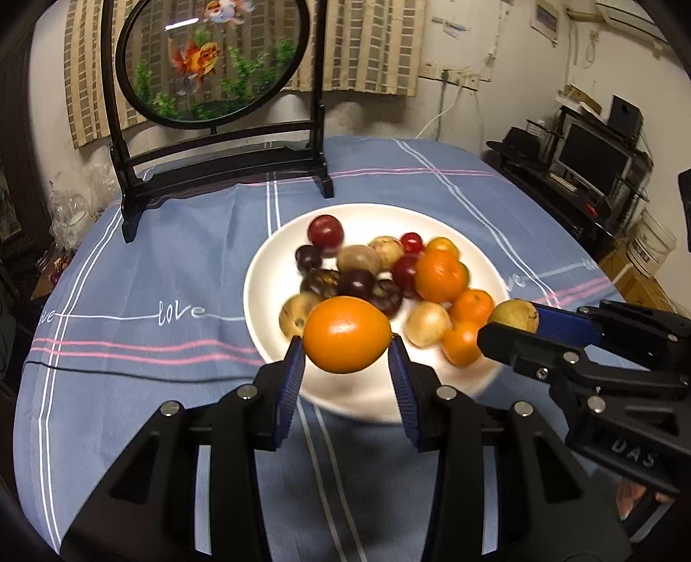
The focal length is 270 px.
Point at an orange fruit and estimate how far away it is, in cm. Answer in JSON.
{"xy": [346, 333], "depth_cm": 10.4}
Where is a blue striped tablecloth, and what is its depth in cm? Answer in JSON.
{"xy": [151, 311], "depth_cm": 22.5}
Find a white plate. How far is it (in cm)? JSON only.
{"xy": [268, 277], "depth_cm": 24.8}
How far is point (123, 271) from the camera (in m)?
0.261
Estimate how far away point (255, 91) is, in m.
0.313
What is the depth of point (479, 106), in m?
0.990
